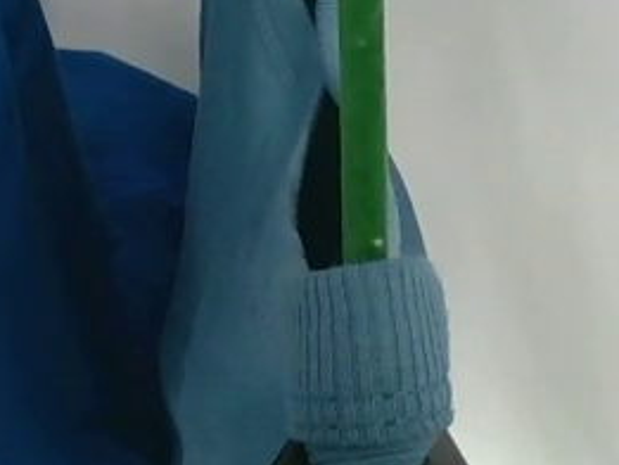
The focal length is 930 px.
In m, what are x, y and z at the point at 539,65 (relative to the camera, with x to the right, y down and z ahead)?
(0.152, -0.109, 0.609)

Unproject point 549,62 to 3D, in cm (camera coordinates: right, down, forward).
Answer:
(15.8, -11.1, 61.1)

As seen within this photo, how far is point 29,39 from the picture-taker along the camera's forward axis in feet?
1.17

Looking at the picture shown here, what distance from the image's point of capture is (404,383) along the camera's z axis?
0.10 m

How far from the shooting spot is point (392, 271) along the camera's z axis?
10.4 centimetres

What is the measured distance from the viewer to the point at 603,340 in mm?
559

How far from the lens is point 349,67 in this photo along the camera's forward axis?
0.11 meters

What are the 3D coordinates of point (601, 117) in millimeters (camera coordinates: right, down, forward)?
(192, -75, 603)

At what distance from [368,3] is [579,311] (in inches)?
19.28

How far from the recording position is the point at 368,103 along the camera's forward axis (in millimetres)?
107

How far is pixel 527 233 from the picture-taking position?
0.57 m

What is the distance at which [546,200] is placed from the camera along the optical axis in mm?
582

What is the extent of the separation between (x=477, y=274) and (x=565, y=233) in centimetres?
6.5

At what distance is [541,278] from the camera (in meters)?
0.57
